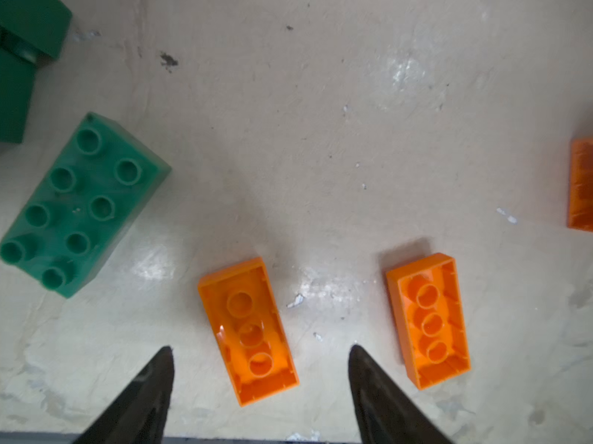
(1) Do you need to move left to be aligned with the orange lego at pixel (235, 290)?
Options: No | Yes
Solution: Yes
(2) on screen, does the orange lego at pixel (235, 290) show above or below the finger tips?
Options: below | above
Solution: above
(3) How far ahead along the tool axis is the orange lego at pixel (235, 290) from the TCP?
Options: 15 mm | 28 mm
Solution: 28 mm
